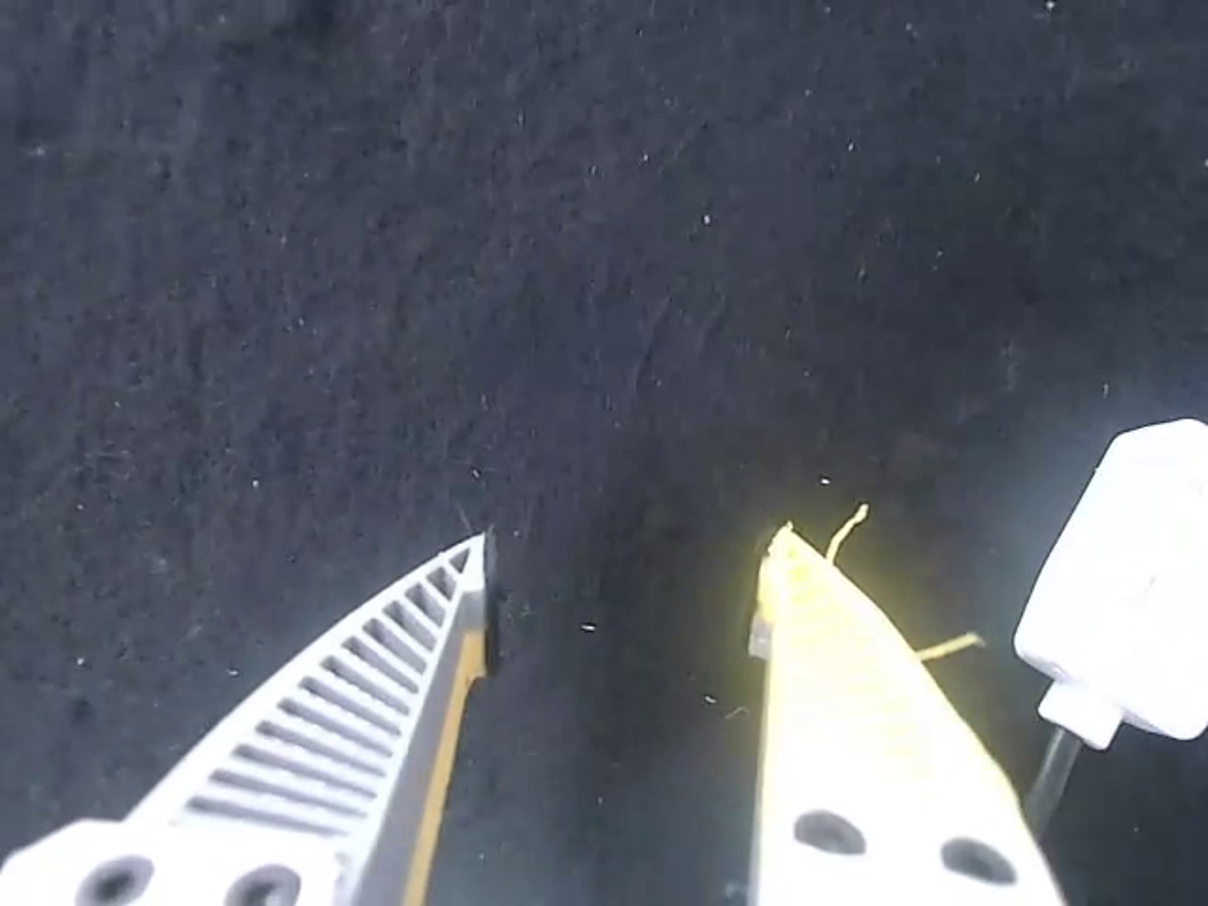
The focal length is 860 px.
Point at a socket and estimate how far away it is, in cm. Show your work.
Pixel: (1133, 569)
Edge pixels: (1110, 444), (1110, 742)
Apparent size = 742 − 444 = 298 px
Real size ≈ 5.2 cm
Depth = focal length × real size ÷ apparent size = 860 × 5.2 ÷ 298 = 15.0 cm
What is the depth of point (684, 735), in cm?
15.4
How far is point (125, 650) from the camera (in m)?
0.15
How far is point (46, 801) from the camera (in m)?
0.15
